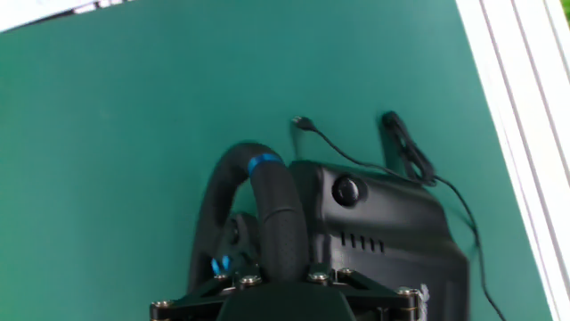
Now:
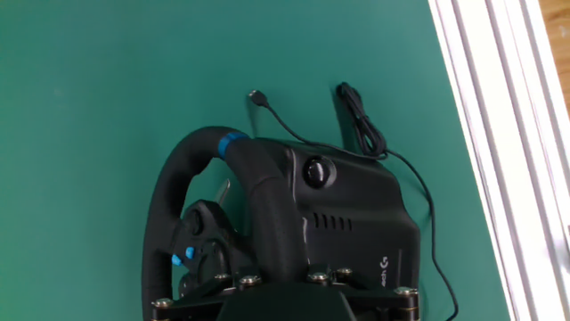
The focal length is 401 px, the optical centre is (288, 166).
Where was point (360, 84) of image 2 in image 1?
[405, 112]
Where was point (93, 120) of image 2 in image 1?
[136, 141]
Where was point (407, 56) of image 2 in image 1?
[451, 87]
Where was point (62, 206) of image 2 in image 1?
[98, 228]
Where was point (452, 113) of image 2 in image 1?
[496, 143]
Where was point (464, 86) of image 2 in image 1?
[507, 117]
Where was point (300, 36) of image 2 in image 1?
[346, 64]
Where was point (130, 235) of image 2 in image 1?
[167, 260]
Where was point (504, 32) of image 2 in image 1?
[543, 67]
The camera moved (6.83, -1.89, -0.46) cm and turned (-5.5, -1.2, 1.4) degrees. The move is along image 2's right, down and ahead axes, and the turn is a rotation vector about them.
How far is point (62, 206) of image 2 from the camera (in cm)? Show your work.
Same point in image 1: (98, 228)
Lens distortion: small
With the camera's turn undone = (98, 228) rotated by (5.5, 1.2, -1.4) degrees = (111, 193)
Parallax in x = 111 - 62 = 49 px
Pixels from centre = 111 - 288 = -177 px
Depth = (focal length * move right - pixels from centre * move ahead) / parallax = (401 * 6.83 - (-177) * (-0.46)) / 49 = (2738.83 - 81.42) / 49 = 2657.41 / 49 = 54.2 cm
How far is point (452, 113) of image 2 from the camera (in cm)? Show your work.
Same point in image 1: (496, 143)
Lens distortion: small
With the camera's turn undone = (496, 143) rotated by (5.5, 1.2, -1.4) degrees = (508, 98)
Parallax in x = 508 - 452 = 56 px
Pixels from centre = 508 - 288 = 220 px
Depth = (focal length * move right - pixels from centre * move ahead) / parallax = (401 * 6.83 - 220 * (-0.46)) / 56 = (2738.83 - (-101.2)) / 56 = 2840.03 / 56 = 50.7 cm
